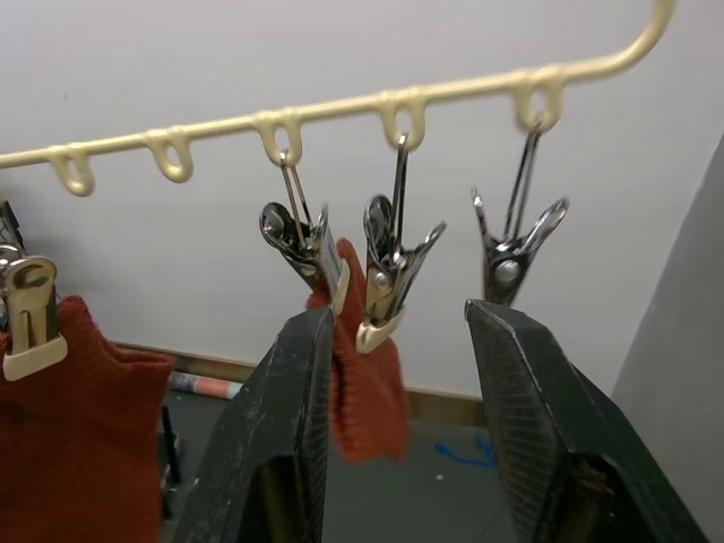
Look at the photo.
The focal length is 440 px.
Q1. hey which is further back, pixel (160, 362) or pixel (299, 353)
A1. pixel (160, 362)

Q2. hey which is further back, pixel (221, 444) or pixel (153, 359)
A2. pixel (153, 359)

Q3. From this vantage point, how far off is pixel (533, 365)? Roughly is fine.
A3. about 7 cm

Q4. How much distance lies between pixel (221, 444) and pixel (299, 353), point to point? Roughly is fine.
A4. about 2 cm

